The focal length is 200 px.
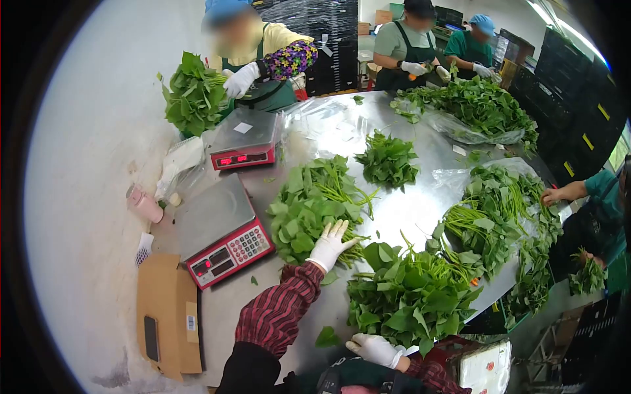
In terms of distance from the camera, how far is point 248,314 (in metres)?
0.306

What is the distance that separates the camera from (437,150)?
0.894 meters

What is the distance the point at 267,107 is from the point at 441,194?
3.216ft

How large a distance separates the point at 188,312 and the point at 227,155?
2.085 feet

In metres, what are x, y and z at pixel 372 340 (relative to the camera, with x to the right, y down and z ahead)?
(0.083, 0.282, 0.356)

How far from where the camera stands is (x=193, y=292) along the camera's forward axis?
51.9 cm

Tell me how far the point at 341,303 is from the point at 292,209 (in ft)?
1.014

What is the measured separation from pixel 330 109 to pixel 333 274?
860 millimetres

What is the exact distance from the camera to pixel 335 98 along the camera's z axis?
3.580ft

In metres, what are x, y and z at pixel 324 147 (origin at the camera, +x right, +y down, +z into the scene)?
(-0.038, -0.264, 0.866)

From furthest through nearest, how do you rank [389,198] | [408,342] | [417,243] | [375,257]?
1. [389,198]
2. [417,243]
3. [375,257]
4. [408,342]

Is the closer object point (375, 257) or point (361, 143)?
point (375, 257)

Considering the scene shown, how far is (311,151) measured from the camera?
85.1 centimetres

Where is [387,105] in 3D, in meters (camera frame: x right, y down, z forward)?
(0.313, -0.596, 1.039)

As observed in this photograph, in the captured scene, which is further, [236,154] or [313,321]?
[236,154]

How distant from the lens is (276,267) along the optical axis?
595 millimetres

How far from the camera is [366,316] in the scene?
1.402ft

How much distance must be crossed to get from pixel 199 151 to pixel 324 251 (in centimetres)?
91.4

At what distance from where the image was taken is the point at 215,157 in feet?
2.489

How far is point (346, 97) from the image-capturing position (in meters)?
1.094

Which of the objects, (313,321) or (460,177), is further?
(460,177)

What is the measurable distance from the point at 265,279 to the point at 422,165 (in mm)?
777

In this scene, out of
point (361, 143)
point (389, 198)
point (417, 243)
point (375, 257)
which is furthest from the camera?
point (361, 143)
